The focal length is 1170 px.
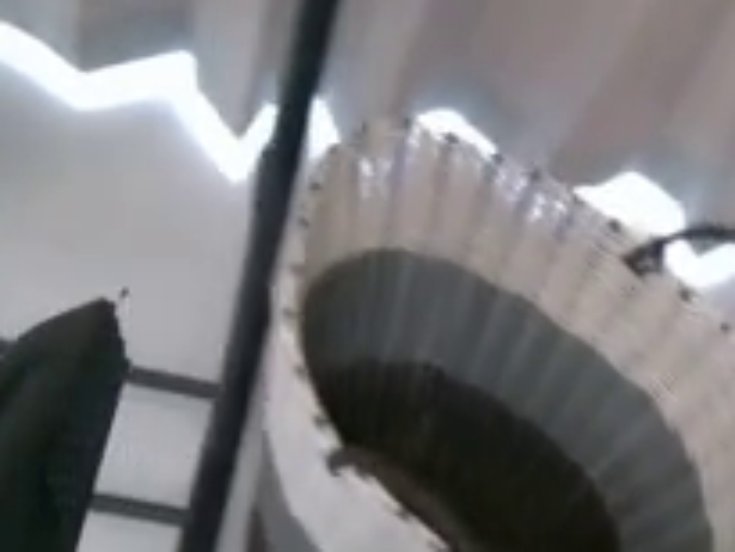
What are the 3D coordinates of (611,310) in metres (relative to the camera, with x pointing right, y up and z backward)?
(0.203, -0.029, -0.955)

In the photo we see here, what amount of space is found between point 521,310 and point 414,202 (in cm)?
14.0

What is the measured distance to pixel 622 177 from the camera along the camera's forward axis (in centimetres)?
148.9

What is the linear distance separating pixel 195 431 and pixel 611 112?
2.012ft

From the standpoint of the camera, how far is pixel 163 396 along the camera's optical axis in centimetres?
122.0

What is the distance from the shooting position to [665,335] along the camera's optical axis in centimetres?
93.4

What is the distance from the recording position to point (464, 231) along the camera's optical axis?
97.3 cm

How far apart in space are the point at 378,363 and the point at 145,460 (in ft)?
0.869

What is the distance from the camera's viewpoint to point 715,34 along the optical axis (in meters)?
1.282

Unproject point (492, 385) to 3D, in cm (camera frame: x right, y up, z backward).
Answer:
(11.8, -10.3, -108.3)

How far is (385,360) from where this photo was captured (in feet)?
3.632

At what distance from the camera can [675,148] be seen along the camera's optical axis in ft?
4.730

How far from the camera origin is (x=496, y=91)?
1.407 metres

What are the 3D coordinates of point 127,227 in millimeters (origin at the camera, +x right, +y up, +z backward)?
(-260, 51, -1305)

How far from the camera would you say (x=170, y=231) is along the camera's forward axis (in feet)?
4.307
